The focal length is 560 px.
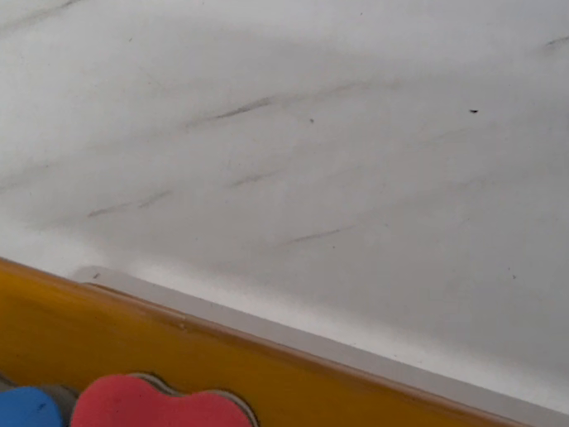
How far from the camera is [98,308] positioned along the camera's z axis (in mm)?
131

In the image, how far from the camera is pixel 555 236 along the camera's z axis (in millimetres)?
289

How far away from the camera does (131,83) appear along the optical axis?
0.305 m

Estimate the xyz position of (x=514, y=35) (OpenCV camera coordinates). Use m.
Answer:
(0.113, -0.084, 0.313)

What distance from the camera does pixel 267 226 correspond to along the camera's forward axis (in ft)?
0.945

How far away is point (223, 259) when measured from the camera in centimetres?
28.4

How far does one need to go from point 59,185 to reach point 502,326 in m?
0.231

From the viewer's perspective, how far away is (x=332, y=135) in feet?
0.982

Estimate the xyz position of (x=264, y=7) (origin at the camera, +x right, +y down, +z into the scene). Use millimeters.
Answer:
(-15, -107, 316)

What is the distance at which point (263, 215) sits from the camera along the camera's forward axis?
11.40 inches

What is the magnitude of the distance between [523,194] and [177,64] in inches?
7.35

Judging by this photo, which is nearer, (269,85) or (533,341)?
(533,341)

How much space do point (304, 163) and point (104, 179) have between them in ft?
0.353

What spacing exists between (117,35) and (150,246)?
118 millimetres

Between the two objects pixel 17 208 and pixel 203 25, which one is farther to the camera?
pixel 203 25

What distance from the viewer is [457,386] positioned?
272 mm

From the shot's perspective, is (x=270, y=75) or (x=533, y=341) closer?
(x=533, y=341)

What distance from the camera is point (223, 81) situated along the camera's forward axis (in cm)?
30.6

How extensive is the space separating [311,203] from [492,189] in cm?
8.6

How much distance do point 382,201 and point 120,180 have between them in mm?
137

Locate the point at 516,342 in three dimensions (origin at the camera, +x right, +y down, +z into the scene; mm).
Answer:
(102, 55, 278)
